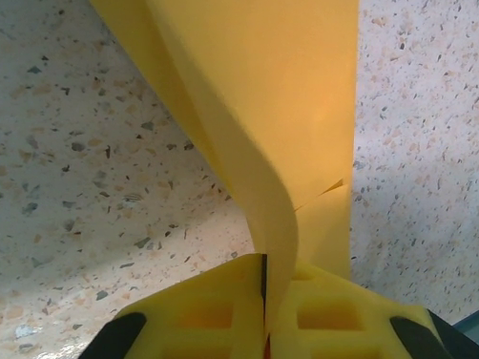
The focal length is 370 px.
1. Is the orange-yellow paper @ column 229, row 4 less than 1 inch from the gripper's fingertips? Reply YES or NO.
NO
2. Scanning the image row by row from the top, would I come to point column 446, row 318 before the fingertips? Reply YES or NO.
NO
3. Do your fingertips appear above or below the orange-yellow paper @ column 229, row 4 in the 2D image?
below
